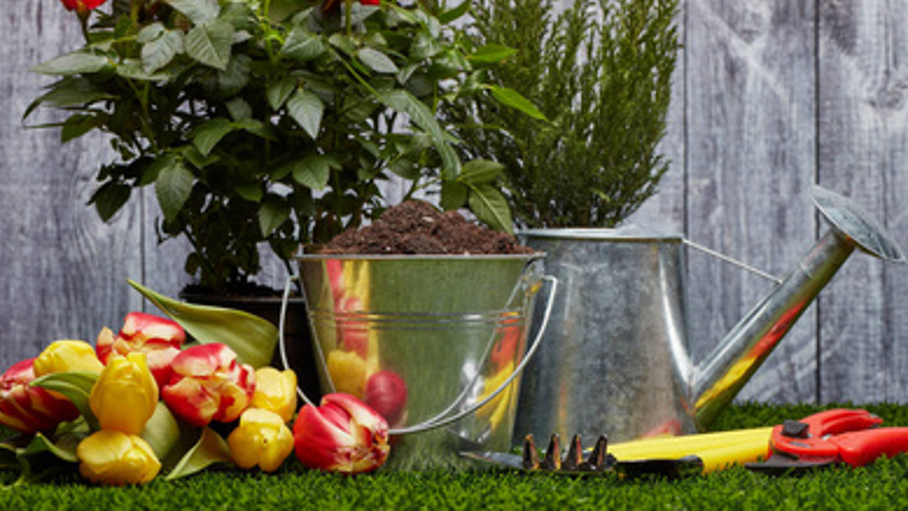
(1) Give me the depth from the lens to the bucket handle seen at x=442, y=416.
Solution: About 1.117 metres.
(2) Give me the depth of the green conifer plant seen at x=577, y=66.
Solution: About 1.372 metres.
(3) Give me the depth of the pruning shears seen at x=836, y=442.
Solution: About 1.136 metres.
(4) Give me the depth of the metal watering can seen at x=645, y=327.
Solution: About 1.224 metres.
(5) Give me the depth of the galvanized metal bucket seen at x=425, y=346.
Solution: About 1.117 metres.
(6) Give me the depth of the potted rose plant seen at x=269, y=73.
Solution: About 1.187 metres.
